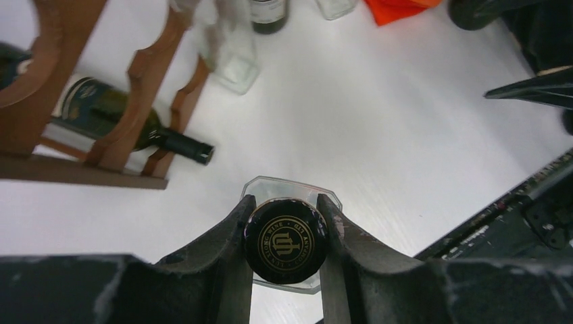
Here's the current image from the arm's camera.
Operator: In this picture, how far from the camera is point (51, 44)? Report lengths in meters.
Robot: 0.182
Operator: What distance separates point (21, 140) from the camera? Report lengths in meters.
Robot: 0.178
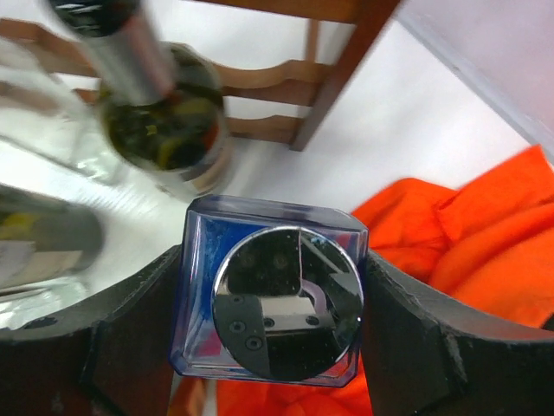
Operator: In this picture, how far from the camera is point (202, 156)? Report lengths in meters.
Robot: 0.219
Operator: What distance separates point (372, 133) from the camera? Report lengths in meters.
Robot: 0.415
